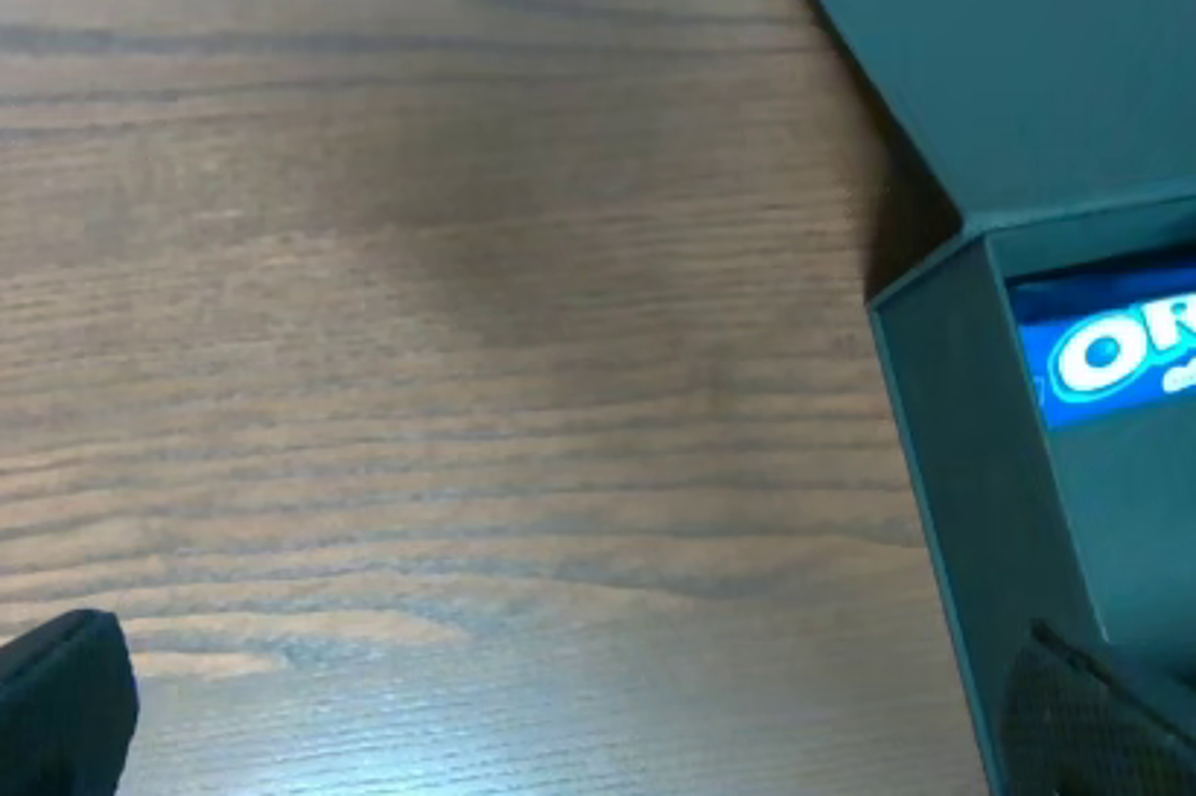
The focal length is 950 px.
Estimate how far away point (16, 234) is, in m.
0.334
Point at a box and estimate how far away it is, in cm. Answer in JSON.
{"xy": [1144, 48], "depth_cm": 31.2}
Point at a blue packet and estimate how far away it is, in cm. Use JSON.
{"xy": [1139, 336], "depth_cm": 29.5}
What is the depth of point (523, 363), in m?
0.332
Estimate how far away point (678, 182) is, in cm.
34.9
